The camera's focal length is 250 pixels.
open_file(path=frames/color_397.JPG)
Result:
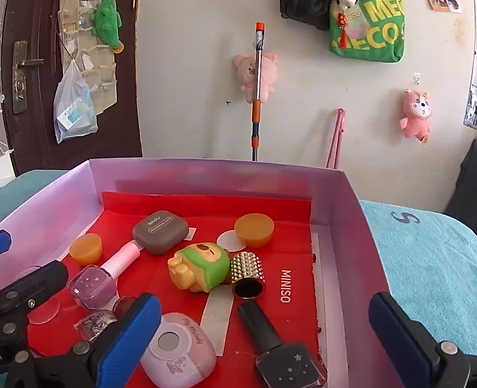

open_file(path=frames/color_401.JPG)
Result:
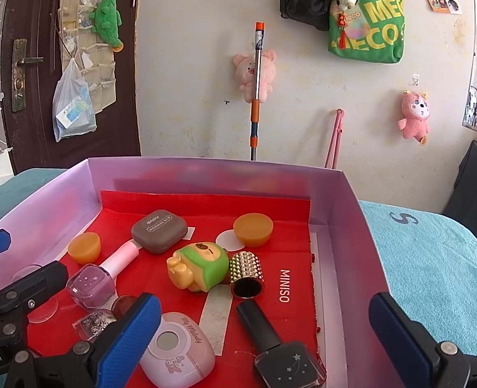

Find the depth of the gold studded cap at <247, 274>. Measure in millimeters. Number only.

171

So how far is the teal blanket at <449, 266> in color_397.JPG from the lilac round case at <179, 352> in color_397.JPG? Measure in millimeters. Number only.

271

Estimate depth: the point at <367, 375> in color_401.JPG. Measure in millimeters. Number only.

95

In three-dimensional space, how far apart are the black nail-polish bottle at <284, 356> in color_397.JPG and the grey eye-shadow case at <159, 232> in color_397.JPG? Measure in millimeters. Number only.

159

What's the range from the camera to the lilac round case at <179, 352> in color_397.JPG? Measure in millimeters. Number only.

117

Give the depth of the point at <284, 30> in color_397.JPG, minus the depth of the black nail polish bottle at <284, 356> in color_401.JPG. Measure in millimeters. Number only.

820

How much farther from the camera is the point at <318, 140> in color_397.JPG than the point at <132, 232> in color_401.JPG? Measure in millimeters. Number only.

899

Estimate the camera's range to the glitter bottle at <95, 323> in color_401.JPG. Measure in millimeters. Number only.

126

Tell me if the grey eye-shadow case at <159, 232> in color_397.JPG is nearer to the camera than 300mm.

yes

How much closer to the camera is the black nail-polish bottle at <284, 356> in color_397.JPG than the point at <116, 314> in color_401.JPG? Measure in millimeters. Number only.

23

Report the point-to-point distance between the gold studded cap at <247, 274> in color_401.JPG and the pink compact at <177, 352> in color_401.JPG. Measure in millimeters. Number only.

75

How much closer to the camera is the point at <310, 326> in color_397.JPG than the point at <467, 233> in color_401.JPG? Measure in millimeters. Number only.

91

